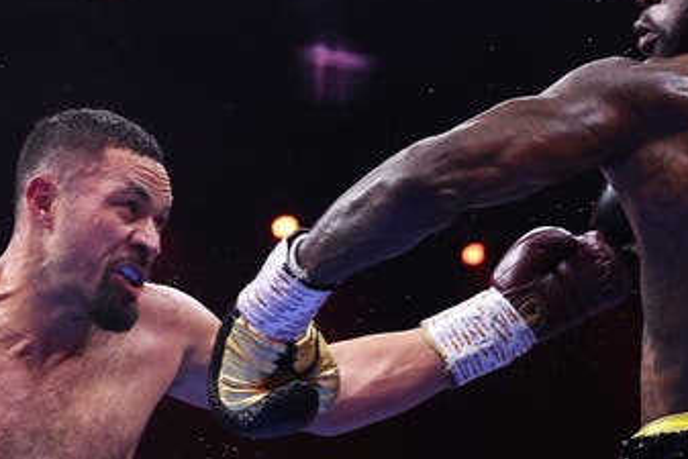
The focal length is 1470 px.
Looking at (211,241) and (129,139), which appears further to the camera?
(211,241)

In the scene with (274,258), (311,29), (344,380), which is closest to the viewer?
(274,258)

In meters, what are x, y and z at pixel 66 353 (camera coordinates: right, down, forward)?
(-0.56, 0.25, 2.93)

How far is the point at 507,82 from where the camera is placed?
259 inches

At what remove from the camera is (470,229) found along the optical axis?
24.2 feet

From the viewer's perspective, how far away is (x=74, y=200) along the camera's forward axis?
3.09 m

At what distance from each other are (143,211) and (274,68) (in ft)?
12.2

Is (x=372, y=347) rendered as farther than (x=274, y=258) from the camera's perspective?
Yes

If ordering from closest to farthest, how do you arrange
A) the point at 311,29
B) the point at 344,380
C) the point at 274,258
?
the point at 274,258 < the point at 344,380 < the point at 311,29

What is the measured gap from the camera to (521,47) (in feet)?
21.0

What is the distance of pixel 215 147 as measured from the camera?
275 inches

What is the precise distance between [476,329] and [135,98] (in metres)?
4.39

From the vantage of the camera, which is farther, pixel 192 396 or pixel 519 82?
pixel 519 82

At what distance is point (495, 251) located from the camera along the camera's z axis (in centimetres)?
738

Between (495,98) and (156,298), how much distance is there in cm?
385

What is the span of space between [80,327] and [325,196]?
13.8 feet

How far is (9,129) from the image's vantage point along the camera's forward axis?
6611mm

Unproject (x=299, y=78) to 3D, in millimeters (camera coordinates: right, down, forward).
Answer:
(-206, -695, 6750)

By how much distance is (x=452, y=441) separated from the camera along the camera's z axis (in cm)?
745

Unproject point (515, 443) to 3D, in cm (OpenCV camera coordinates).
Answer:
(88, 110, 748)

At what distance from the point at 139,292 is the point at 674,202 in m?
1.59

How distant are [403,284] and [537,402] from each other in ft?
3.01

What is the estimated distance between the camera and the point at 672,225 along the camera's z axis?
5.38 feet
